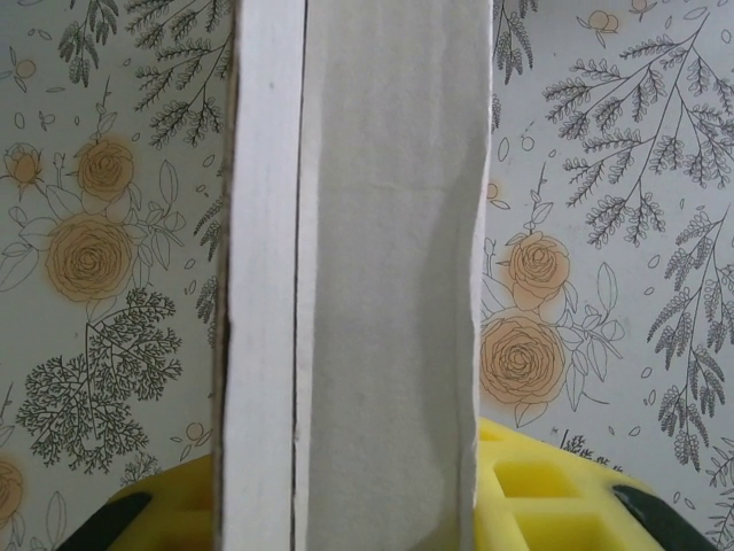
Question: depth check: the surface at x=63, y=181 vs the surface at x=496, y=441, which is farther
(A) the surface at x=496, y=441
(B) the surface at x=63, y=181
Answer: (B) the surface at x=63, y=181

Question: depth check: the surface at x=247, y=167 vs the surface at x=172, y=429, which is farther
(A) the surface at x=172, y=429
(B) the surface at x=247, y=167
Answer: (A) the surface at x=172, y=429

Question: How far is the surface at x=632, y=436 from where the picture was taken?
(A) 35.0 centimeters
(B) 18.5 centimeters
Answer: (B) 18.5 centimeters

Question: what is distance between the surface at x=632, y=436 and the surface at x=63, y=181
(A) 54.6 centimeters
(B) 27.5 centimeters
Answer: (B) 27.5 centimeters

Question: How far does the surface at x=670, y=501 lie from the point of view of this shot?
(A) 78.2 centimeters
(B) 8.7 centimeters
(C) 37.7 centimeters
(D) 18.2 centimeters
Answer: (D) 18.2 centimeters

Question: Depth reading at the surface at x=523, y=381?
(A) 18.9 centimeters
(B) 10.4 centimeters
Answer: (A) 18.9 centimeters

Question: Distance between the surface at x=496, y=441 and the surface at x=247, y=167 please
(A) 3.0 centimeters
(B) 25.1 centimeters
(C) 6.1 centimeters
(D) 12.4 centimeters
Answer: (C) 6.1 centimeters

